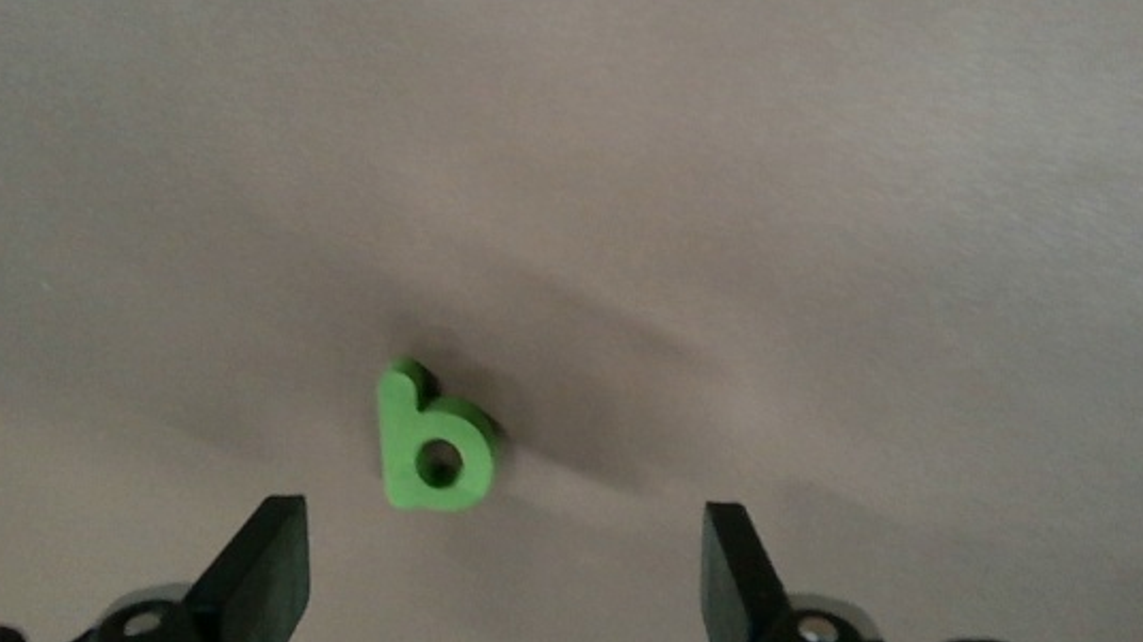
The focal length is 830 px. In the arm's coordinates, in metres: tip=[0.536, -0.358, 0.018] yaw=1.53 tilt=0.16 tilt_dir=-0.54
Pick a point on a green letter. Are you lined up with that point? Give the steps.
Green letter: pixel (431, 442)
Where the gripper would land: (518, 495)
Error right in the picture ≈ -0.018 m
Error up in the picture ≈ 0.015 m
Picture right, in the arm's axes = (cos(yaw), sin(yaw)) = (cos(1.53), sin(1.53)) = (0.041, 0.999)
Picture up, in the arm's axes = (-sin(yaw), cos(yaw)) = (-0.999, 0.041)
Move = error right · picture right + error up · picture up = -0.018 · (0.041, 0.999) + 0.015 · (-0.999, 0.041) = (-0.016, -0.017) m
Target = tip + move = (0.536, -0.358) + (-0.016, -0.017) = (0.520, -0.375) m
Distance to move = √((-0.016)² + (-0.017)²) = 0.023 m
Lined up (within 0.02 m)? 0.023 ≥ 0.02, so no
